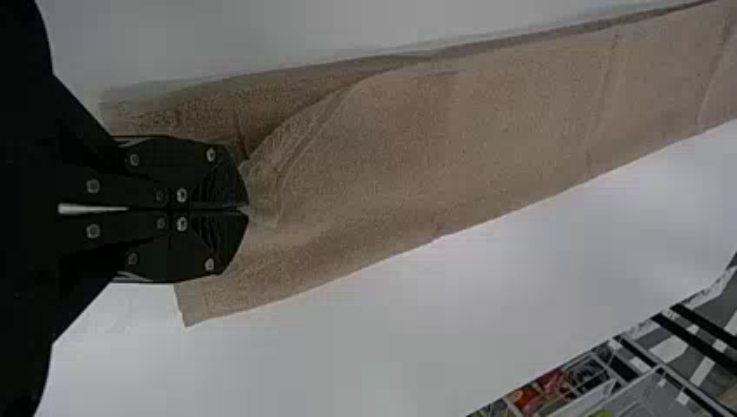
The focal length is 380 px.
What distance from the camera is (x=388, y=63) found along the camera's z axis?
0.898ft

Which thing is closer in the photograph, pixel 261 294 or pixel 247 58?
pixel 247 58

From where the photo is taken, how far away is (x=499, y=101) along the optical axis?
12.75 inches

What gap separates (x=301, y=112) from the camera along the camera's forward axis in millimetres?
256

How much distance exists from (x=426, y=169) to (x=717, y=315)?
5.30 metres

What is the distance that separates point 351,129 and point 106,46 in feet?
0.50

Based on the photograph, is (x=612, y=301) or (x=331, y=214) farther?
(x=612, y=301)

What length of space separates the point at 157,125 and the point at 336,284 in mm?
198

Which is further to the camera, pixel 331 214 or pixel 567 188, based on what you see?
pixel 567 188

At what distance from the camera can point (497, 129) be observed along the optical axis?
0.34m

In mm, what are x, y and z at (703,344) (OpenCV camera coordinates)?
(1744, 733, 1987)

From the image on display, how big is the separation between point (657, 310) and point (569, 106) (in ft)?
2.12

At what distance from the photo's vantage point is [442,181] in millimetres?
338

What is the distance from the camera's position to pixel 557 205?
1.484 ft

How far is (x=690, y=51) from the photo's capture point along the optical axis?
1.323ft

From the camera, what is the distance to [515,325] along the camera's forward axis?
54.0cm

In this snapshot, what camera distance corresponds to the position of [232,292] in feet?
0.97

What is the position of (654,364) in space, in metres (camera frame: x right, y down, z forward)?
(1.266, 0.711, 1.689)

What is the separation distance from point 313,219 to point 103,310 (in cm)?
16.1

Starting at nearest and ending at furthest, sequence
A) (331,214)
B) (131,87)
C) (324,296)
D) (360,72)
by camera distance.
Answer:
1. (131,87)
2. (360,72)
3. (331,214)
4. (324,296)

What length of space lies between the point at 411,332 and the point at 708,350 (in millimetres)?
2370

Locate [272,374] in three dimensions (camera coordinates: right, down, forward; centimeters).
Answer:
(-10.0, 16.5, 36.9)

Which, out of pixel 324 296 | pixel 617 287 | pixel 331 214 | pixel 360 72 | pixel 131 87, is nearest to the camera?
pixel 131 87
